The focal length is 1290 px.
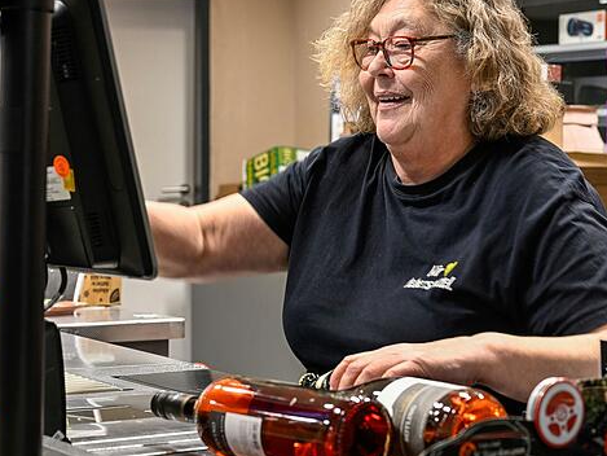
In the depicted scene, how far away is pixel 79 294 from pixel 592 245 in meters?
1.88

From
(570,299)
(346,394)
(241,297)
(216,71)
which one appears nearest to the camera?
(346,394)

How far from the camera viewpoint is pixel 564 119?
414 centimetres

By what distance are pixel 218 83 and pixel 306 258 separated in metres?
5.78

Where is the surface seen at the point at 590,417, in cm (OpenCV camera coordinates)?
(24, 16, 109)

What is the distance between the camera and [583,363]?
1.79 meters

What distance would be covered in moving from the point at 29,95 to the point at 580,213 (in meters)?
1.02

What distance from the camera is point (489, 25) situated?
85.8 inches

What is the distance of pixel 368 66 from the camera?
2231 millimetres

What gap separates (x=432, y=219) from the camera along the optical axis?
83.0 inches

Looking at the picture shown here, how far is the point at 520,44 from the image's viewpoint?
2.24 m

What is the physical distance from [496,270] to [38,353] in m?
0.95

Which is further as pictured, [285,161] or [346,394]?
[285,161]

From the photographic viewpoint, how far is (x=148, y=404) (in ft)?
5.60

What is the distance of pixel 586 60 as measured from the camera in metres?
5.16

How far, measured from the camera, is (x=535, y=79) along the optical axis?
2251 millimetres

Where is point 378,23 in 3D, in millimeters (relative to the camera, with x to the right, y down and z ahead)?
(129, -349, 2220)

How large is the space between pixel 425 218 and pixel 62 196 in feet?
2.70

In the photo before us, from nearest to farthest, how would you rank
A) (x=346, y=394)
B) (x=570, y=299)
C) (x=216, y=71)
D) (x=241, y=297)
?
1. (x=346, y=394)
2. (x=570, y=299)
3. (x=241, y=297)
4. (x=216, y=71)

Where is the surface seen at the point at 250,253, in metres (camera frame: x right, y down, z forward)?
(-0.10, 0.05, 2.39)

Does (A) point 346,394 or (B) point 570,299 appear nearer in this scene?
(A) point 346,394

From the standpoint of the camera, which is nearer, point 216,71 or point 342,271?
point 342,271

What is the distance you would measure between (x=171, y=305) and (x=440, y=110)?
2965 millimetres
